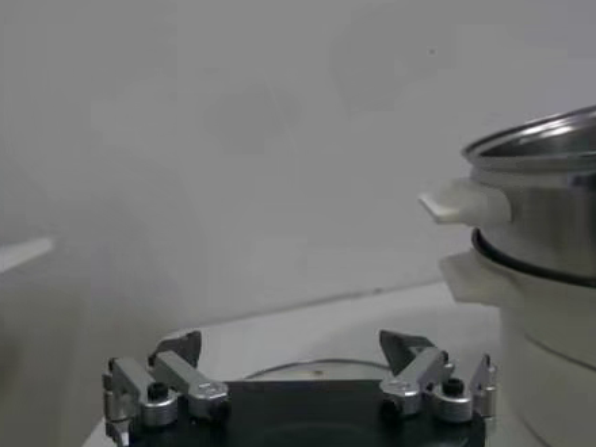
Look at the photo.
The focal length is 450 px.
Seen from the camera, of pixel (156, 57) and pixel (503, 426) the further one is pixel (156, 57).
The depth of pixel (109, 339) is 753 millimetres.
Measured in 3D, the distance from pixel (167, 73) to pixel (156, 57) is 28 millimetres.
